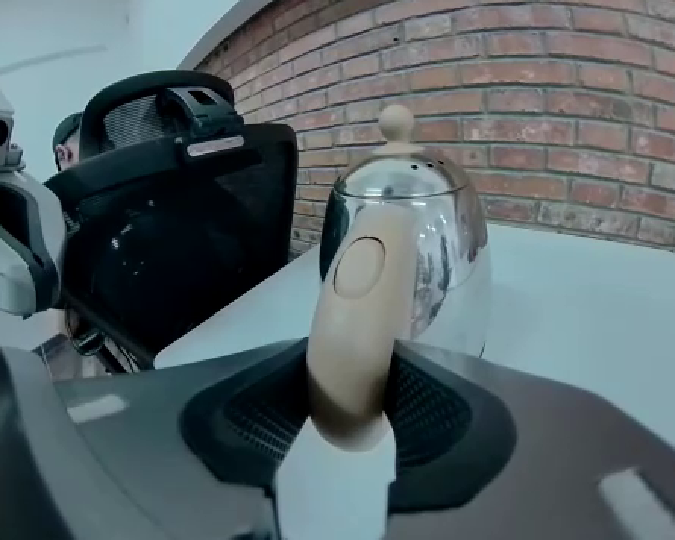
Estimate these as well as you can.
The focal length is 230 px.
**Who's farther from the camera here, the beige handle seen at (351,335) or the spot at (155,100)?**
The spot at (155,100), I'd say.

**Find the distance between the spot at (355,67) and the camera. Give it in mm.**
Looks like 448 mm.

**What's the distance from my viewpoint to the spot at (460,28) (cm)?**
27.1 cm, roughly.

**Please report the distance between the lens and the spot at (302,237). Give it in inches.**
36.4 in or so.

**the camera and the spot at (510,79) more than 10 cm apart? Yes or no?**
Yes.

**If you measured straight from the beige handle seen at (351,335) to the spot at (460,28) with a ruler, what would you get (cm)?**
Estimated: 59.7 cm.

